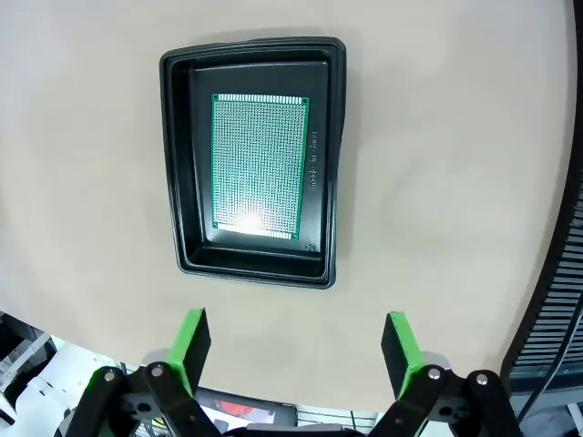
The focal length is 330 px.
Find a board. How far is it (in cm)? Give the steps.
Position in the image: (259, 167)
Edges: (251, 234), (261, 95)
Apparent size = sqrt((261 - 251)^2 + (234 - 95)^2) = 139 px
Physical size ≈ 11.8 cm
Depth = focal length * physical size / apparent size = 330 * 11.8 / 139 = 28.0 cm
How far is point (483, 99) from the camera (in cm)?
21.0
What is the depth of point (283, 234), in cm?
28.1
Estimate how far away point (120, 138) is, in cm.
27.7
